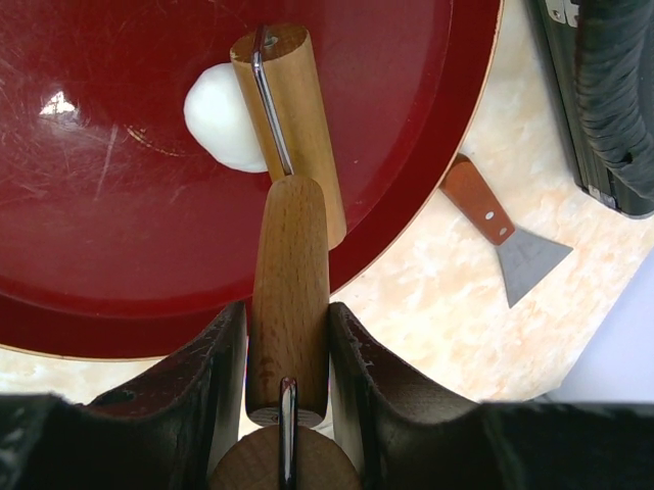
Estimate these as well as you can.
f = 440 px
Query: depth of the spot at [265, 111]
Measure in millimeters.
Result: 159 mm
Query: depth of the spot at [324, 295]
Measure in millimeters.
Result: 139 mm
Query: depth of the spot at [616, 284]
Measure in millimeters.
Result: 558 mm
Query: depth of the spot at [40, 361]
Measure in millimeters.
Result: 245 mm
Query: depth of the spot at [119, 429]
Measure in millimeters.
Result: 41 mm
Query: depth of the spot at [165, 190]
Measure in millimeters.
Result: 216 mm
